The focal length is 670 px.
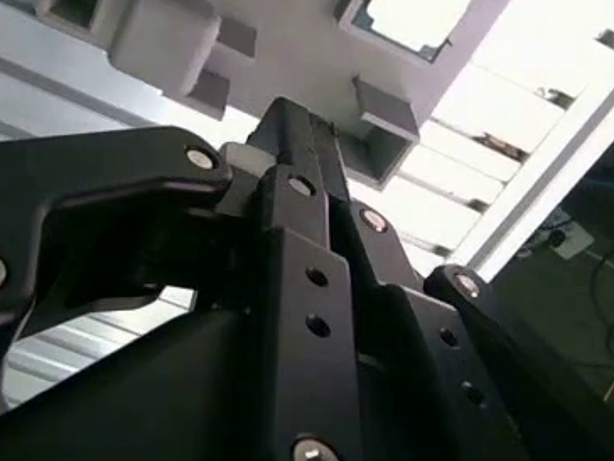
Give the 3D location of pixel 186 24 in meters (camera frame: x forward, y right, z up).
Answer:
(0.198, -0.037, 0.063)

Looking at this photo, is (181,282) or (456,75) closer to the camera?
(181,282)

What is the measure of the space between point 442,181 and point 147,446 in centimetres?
36.0

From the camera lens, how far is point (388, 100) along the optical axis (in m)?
0.357

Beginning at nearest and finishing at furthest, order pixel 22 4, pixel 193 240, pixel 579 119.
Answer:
pixel 193 240, pixel 22 4, pixel 579 119

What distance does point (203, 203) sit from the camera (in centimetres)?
10.6

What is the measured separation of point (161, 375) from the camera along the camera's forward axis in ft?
0.245

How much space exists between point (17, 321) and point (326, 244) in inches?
2.07

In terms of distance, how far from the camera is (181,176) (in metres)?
0.102

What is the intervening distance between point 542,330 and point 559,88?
1.371 meters

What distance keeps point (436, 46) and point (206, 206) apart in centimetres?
25.7

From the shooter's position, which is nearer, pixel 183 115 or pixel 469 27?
pixel 469 27

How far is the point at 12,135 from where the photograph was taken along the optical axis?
38.0 cm

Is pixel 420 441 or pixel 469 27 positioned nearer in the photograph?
pixel 420 441

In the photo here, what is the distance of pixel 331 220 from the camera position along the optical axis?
0.422ft

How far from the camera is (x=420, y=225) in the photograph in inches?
16.87

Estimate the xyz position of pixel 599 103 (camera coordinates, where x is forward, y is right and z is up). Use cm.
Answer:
(38.0, 16.2, 7.1)

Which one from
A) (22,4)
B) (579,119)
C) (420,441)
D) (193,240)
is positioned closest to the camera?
(420,441)

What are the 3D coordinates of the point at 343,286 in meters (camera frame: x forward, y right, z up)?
(0.096, 0.005, -0.008)

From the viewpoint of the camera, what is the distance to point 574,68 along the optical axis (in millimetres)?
368

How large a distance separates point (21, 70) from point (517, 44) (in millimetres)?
272

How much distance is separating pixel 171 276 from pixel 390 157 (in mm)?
254

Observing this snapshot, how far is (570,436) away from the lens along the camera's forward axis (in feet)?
0.326
